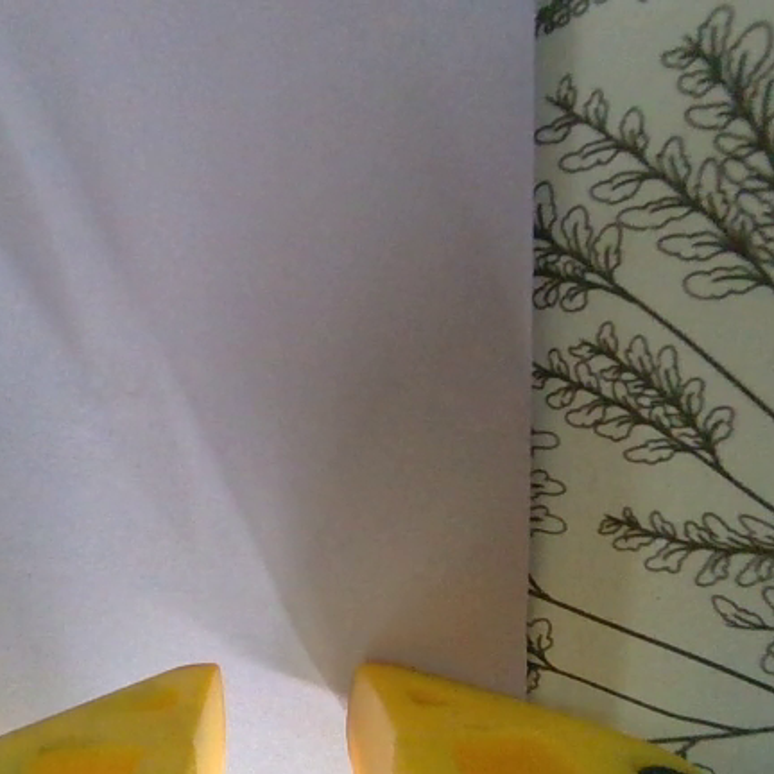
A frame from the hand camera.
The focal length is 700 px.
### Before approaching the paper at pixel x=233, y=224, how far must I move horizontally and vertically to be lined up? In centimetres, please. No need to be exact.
1 centimetre to the left, then 6 centimetres up

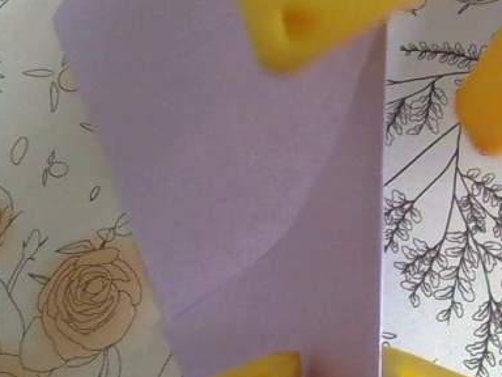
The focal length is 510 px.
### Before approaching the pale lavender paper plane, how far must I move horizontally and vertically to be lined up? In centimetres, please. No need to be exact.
2 centimetres to the left, then 2 centimetres up

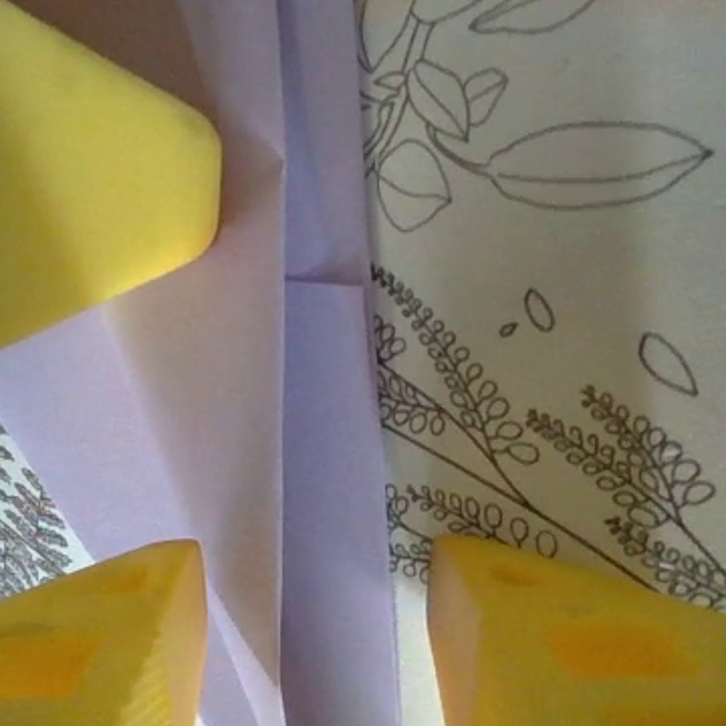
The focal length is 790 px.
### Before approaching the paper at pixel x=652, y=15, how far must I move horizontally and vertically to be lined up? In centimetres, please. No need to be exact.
3 centimetres to the right, then 6 centimetres up

